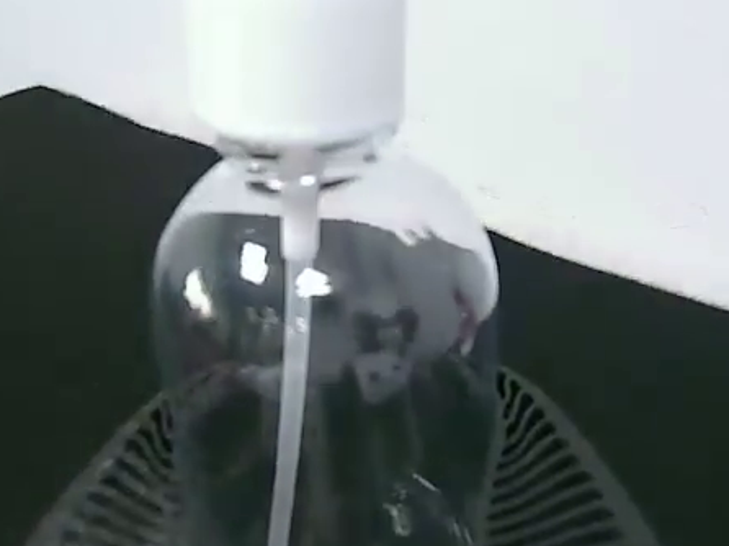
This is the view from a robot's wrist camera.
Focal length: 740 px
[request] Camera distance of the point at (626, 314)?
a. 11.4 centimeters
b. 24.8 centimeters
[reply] b. 24.8 centimeters
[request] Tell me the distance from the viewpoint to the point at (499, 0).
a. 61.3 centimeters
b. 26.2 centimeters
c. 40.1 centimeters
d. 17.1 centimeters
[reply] b. 26.2 centimeters
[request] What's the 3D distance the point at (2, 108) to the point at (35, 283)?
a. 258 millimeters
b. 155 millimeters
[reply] b. 155 millimeters
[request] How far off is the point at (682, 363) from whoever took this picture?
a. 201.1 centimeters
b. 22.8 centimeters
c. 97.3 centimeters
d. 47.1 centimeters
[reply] b. 22.8 centimeters
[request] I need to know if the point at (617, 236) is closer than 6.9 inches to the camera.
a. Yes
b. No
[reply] b. No
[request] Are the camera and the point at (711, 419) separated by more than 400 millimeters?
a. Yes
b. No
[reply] b. No
